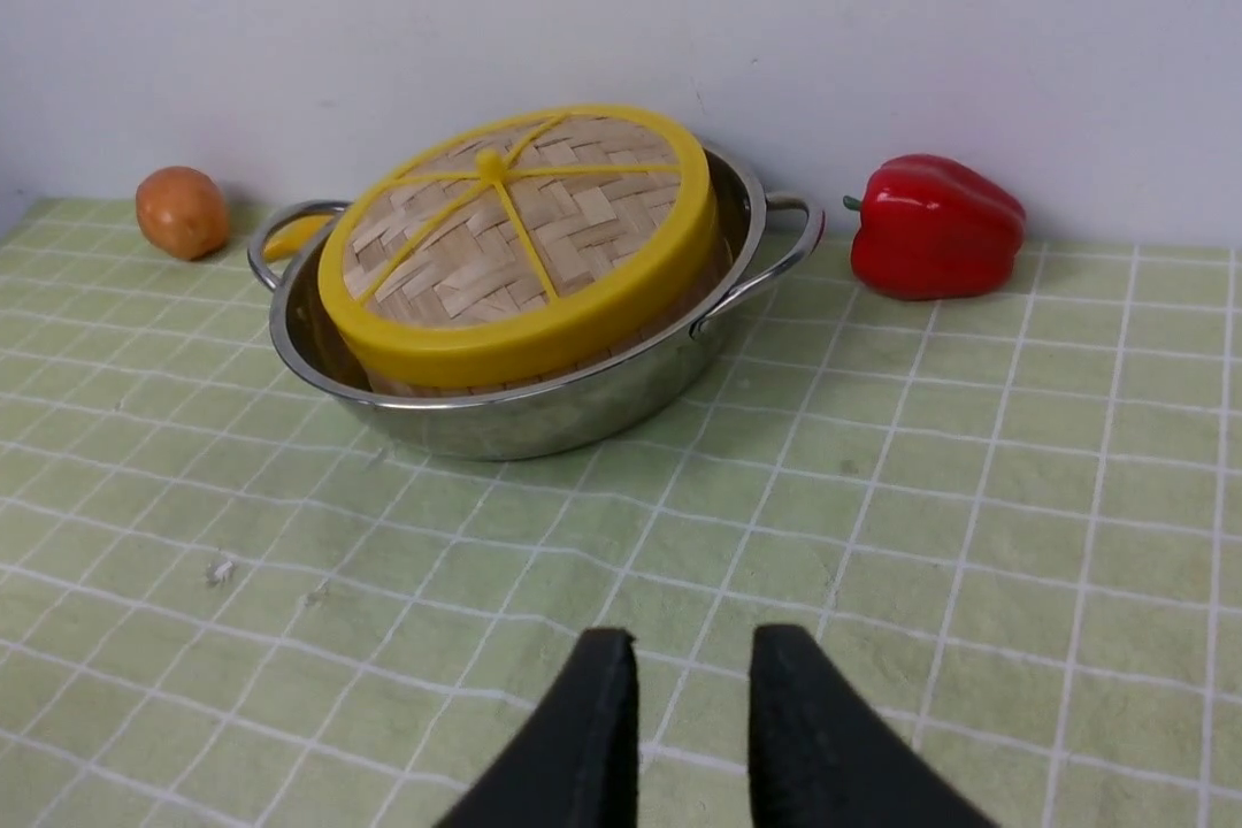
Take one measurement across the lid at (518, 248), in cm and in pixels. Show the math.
Physical size ≈ 21.0 cm
Edge pixels: (333, 320), (709, 176)
Apparent size = √((709 - 333)² + (320 - 176)²) = 403 px
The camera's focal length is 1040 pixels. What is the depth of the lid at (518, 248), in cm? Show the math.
Depth = focal length × physical size / apparent size = 1040 × 21.0 / 403 = 54.2 cm
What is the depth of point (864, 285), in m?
0.615
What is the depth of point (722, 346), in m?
0.597
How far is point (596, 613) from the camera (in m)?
0.468
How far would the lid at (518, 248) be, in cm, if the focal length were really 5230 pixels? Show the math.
Depth = focal length × physical size / apparent size = 5230 × 21.0 / 403 = 272.5 cm
